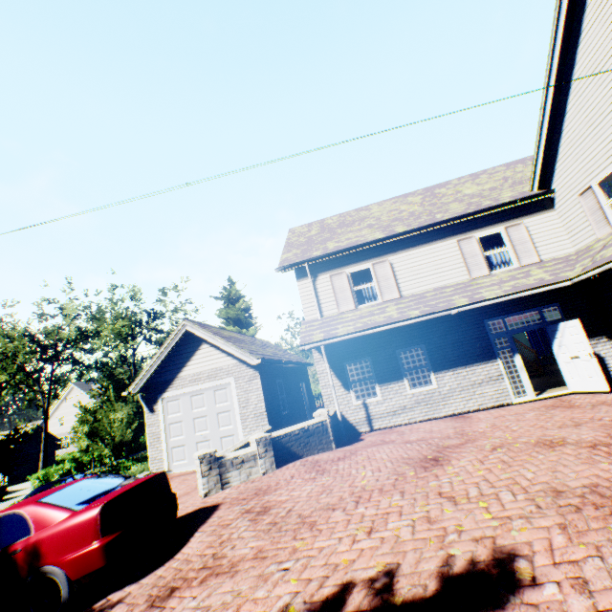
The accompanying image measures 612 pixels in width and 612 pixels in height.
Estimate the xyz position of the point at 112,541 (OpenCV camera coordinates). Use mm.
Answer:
(-2623, 3193, 4145)

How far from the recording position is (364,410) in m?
11.3

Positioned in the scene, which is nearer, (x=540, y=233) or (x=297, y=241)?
(x=540, y=233)

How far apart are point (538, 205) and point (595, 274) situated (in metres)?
4.24

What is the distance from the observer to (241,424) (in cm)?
1205

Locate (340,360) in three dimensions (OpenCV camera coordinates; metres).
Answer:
(1.34, 2.12, 11.78)

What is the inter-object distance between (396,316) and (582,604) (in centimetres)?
881

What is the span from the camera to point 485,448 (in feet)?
20.1

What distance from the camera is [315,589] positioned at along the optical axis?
2.98m

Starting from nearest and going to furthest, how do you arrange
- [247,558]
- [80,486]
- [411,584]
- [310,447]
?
[411,584] < [247,558] < [80,486] < [310,447]

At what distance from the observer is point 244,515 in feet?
17.1

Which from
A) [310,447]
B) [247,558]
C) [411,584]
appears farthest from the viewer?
[310,447]

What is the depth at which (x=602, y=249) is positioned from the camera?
891 centimetres

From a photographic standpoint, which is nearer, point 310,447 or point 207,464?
point 207,464

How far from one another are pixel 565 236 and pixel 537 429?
7946 mm

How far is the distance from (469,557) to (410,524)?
0.91m

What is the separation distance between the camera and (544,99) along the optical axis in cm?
983

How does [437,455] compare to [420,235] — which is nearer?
[437,455]

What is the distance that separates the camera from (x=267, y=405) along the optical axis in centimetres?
1224

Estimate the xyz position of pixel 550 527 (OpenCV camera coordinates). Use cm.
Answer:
(247, 224, 309)

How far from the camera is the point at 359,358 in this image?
11.7 m

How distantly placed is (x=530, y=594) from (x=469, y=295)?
9329mm

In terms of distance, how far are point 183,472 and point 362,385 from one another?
7.89 m
